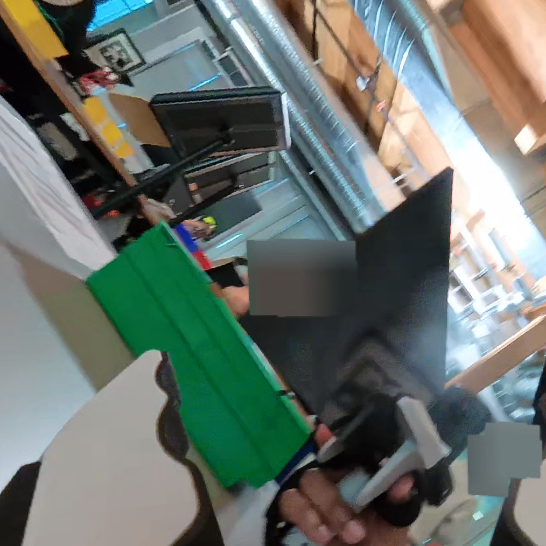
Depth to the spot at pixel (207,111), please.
Maybe 124.7 cm.
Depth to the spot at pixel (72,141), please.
Maybe 268.6 cm.
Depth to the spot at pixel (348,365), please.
Maybe 15.8 cm.
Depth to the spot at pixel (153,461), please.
Maybe 8.3 cm.
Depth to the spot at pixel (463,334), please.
Maybe 441.4 cm.
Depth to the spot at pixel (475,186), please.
Maybe 291.5 cm.
